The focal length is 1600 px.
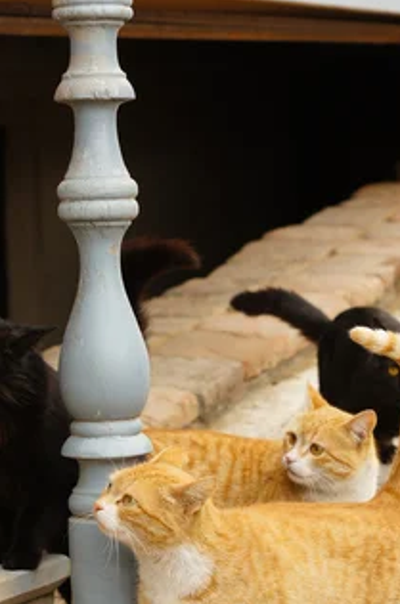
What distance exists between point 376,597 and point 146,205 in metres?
5.73

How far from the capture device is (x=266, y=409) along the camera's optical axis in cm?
500

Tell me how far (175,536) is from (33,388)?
503 millimetres

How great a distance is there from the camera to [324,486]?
347 centimetres

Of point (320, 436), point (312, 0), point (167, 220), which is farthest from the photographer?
point (167, 220)

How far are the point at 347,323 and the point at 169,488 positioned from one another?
6.05ft

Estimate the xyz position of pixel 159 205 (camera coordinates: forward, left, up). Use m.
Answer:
(8.61, 0.22, 0.52)

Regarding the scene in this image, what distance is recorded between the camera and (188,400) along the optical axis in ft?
15.6

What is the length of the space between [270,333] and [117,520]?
291cm

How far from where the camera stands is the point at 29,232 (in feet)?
24.6

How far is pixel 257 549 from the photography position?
2741 millimetres

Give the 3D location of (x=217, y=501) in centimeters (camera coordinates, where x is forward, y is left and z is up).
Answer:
(351, -4, -44)

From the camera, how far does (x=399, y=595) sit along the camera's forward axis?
2.88 metres

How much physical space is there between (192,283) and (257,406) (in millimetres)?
1249

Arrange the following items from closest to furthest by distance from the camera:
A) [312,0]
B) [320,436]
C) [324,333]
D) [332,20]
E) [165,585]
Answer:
[165,585], [320,436], [324,333], [312,0], [332,20]

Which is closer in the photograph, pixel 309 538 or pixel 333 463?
pixel 309 538

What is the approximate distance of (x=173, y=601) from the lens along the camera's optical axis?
267 centimetres

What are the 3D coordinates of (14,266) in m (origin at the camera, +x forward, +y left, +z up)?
(7.42, 0.86, 0.16)

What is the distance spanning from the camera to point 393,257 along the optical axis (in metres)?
6.25

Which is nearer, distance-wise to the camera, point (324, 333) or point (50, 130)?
point (324, 333)

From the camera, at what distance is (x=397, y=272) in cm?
619

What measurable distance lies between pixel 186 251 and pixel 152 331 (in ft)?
6.56
